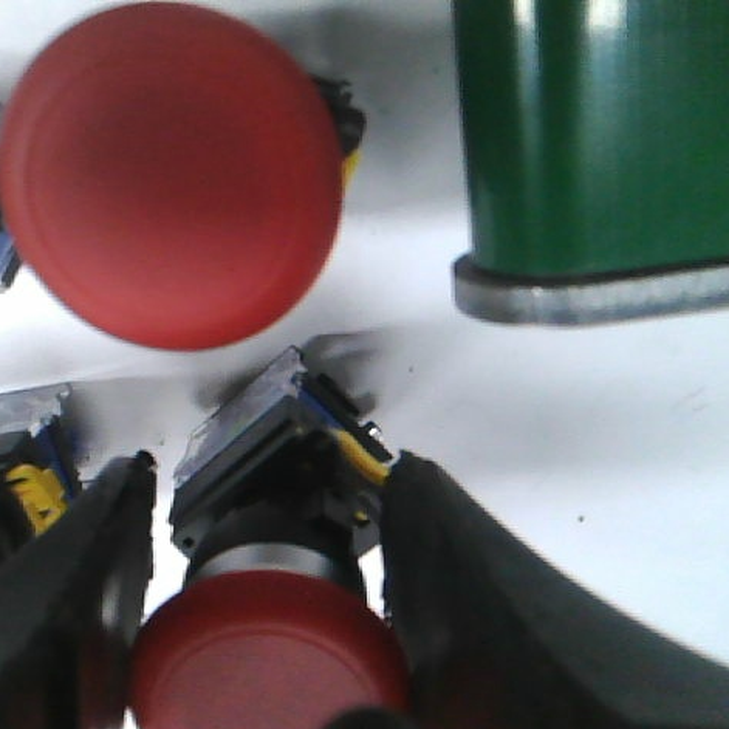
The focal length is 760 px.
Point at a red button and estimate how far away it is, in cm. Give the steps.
Position in the image: (169, 158)
Endpoints: (19, 84), (321, 265)
Size in pixels = sqrt((321 - 19)^2 + (265 - 84)^2) = 352 px
Physical size: about 3.8 cm
Distance = focal length * physical size / size in pixels = 760 * 3.8 / 352 = 8.2 cm
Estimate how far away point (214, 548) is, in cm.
11.4
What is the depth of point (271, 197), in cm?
8.1
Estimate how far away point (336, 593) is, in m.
0.100
